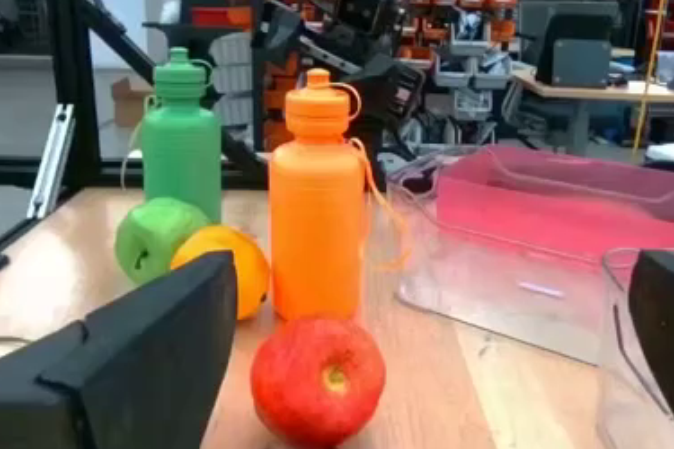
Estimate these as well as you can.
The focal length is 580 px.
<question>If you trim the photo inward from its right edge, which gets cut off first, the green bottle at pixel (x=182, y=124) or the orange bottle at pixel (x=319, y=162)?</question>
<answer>The orange bottle.</answer>
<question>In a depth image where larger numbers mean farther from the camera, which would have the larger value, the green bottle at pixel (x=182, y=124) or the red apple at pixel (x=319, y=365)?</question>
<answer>The green bottle.</answer>
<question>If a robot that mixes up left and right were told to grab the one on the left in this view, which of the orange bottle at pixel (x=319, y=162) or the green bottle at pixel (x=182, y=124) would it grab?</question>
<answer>The orange bottle.</answer>
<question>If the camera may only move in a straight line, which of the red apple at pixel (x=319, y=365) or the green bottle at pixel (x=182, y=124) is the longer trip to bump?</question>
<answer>The green bottle.</answer>
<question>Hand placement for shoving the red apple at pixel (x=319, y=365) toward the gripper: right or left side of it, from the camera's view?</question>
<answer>Left.</answer>
